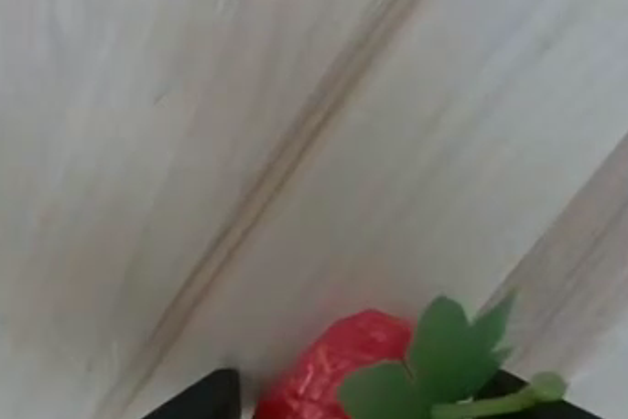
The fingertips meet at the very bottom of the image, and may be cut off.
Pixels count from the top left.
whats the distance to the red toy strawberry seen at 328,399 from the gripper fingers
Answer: 1.3 cm.
